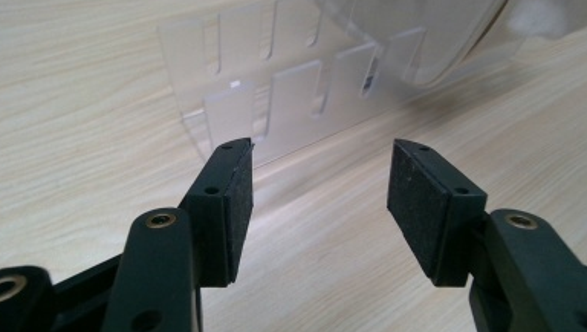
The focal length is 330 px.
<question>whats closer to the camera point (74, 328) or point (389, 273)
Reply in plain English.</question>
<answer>Point (74, 328) is nearer.</answer>
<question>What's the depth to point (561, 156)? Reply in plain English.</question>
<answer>About 0.235 metres.</answer>
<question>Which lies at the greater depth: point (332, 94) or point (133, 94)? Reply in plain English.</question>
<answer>Point (133, 94) sits farther back.</answer>
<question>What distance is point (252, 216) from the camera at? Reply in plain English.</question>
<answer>I'd say 0.194 metres.</answer>
